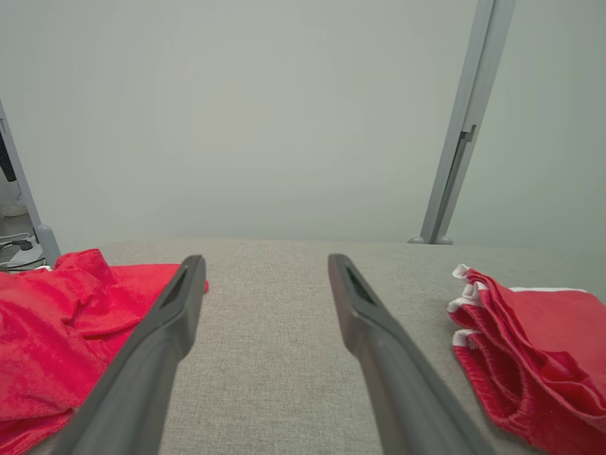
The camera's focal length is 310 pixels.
Operator: In this image, which is closer: point 253,205 or point 449,246? Reply in plain English.
Robot: Point 449,246 is closer to the camera.
Operator: hey which is further back, point 499,327 or point 31,225
Reply in plain English.
Robot: I think point 31,225.
Operator: Is point 519,165 more distant from the camera than 1 m? Answer yes or no.
Robot: no
Operator: Please report the distance between the lens and point 392,139. In m, please. Reply in plain English.
Robot: Estimated at 0.688 m.
Operator: please estimate depth for point 348,173
In m, please. Reply in plain English.
Robot: 0.715 m from the camera.
Operator: How far would I have to move to get from point 31,225 to point 392,139 in a straight line, in m? Reply in plain English.
Robot: About 1.570 m.
